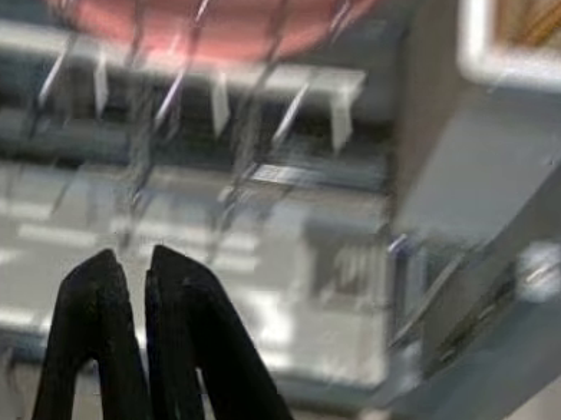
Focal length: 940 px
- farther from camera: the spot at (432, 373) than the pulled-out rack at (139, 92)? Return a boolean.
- True
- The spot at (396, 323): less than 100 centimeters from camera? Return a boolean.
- True
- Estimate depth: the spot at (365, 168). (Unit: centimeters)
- It's about 59.1 centimeters away.
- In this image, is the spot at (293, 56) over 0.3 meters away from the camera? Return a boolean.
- True
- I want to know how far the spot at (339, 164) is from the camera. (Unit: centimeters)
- 59.2 centimeters, roughly.
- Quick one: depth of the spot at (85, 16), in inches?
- Roughly 20.1 inches from the viewpoint.
